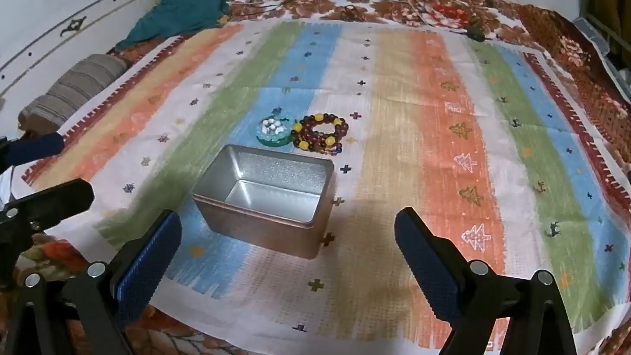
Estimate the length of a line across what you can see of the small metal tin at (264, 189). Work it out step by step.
Actual size ~ 11.3 cm
Opposite edges: (251, 242), (275, 151)
Apparent size = sqrt((275 - 251)**2 + (242 - 151)**2) = 94 px
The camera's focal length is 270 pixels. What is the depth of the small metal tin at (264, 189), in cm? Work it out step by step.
Depth = focal length * actual size / apparent size = 270 * 11.3 / 94 = 32.5 cm
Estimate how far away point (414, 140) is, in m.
0.394
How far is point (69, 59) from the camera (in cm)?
76.7
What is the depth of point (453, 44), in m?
0.634
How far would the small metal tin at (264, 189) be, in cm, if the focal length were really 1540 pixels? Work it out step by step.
Depth = focal length * actual size / apparent size = 1540 * 11.3 / 94 = 185.1 cm
